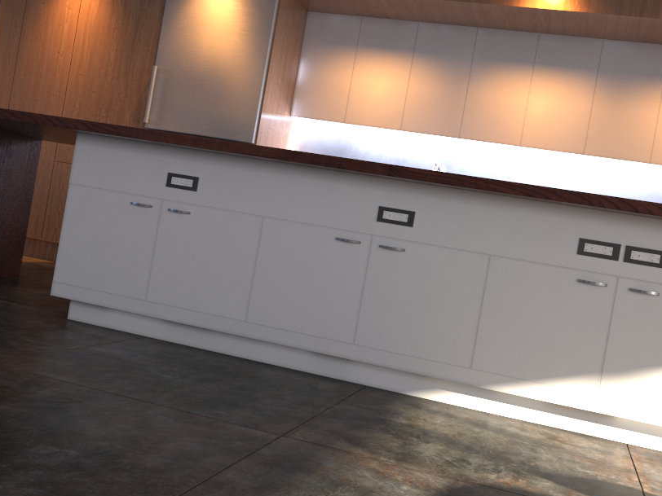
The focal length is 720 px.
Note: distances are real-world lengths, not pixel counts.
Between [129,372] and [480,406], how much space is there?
1.42 metres

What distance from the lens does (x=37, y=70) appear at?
6278mm

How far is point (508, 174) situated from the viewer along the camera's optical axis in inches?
227

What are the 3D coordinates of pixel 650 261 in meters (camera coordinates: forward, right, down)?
(2.76, 1.26, 0.05)

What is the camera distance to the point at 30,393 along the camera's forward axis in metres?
2.30

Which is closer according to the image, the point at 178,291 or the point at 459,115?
the point at 178,291

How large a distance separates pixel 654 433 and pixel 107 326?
99.5 inches

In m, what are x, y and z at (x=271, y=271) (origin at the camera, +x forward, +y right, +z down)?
(3.27, -0.27, 0.11)

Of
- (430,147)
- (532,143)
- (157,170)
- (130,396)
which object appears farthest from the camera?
(430,147)

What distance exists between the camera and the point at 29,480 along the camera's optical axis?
1638 mm

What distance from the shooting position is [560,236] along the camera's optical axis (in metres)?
2.88

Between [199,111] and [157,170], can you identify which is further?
[199,111]

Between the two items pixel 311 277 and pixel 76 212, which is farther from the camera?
pixel 76 212

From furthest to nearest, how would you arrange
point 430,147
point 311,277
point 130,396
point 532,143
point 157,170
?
point 430,147, point 532,143, point 157,170, point 311,277, point 130,396

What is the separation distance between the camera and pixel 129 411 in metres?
2.26

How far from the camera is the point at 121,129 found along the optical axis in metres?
3.40

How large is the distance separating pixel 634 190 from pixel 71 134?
404 centimetres

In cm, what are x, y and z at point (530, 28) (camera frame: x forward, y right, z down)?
(543, 153, -169)

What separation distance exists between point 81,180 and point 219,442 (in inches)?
77.2

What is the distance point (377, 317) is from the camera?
3.11m

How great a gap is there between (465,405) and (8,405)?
175 centimetres

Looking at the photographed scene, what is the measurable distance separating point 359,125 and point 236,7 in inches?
52.0

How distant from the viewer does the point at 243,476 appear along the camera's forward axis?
1851 mm
